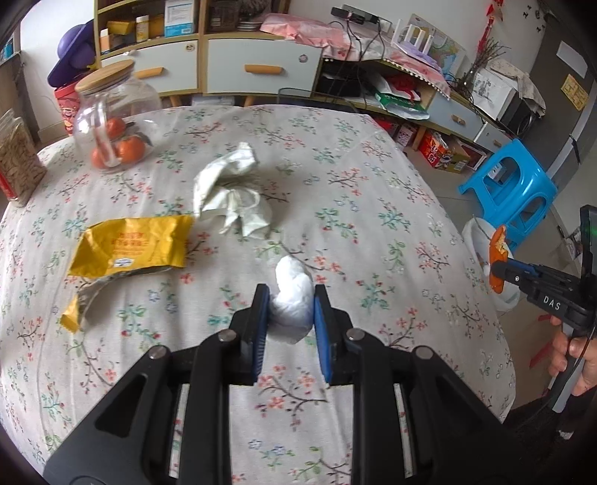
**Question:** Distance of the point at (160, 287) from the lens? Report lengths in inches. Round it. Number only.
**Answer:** 7

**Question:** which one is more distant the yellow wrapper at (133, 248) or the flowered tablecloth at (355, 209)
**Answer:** flowered tablecloth

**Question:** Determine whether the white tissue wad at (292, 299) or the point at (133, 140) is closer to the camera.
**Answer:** white tissue wad at (292, 299)

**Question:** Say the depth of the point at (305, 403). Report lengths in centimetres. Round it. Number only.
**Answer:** 14

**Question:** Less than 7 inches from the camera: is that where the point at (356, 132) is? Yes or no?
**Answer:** no

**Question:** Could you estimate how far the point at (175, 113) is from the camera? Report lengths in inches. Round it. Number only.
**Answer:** 12

